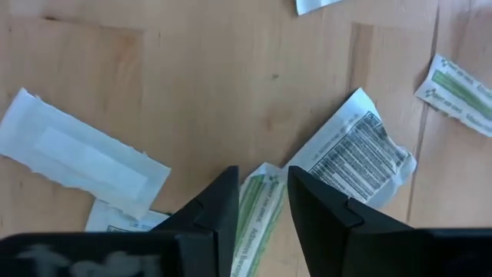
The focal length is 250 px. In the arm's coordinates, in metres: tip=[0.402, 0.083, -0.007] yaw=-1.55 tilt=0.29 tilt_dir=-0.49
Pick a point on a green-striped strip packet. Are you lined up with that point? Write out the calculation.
Green-striped strip packet: at (257, 211)
Where the gripper would land: (267, 177)
Offset right in the picture ≈ -0.004 m
Offset up in the picture ≈ -0.015 m
Picture right, in the arm's axes = (cos(yaw), sin(yaw)) = (cos(-1.55), sin(-1.55)) = (0.021, -1.000)
Picture up, in the arm's axes = (-sin(yaw), cos(yaw)) = (1.000, 0.021)
Move = offset right × picture right + offset up × picture up = -0.004 × (0.021, -1.000) + (-0.015) × (1.000, 0.021) = (-0.015, 0.004) m
New position = tip + move = (0.402, 0.083) + (-0.015, 0.004) = (0.387, 0.087) m
Length of the move = √((-0.015)² + 0.004²) = 0.016 m
Lined up (within 0.02 m)? 0.016 < 0.02, so yes
